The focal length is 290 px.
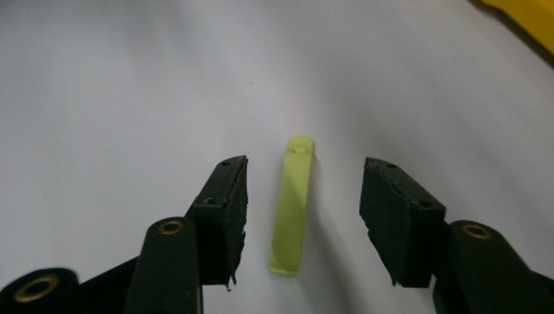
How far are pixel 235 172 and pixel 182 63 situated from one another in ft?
0.410

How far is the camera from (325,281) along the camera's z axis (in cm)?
12.7

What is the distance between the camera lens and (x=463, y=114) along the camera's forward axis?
0.494 ft

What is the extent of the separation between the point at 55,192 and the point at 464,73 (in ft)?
0.783

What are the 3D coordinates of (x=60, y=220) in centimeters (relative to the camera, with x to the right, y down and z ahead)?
(-11.5, 3.4, 15.0)

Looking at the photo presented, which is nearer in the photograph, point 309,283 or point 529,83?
point 309,283

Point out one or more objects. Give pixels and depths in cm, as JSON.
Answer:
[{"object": "small flat lime-green strip", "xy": [293, 208], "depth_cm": 13.1}]

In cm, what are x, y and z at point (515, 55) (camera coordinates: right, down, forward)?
(13.6, -5.8, 16.1)

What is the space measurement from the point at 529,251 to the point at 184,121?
0.181m

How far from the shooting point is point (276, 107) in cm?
16.3

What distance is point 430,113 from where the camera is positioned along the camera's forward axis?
15.3 centimetres

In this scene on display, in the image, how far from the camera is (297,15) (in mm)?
189

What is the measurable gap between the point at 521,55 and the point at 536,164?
6.7 centimetres

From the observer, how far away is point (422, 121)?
0.497ft

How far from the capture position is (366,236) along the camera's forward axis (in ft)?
0.434

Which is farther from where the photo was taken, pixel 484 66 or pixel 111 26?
pixel 111 26

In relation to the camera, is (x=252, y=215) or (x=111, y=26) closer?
(x=252, y=215)

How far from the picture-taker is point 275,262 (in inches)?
4.89
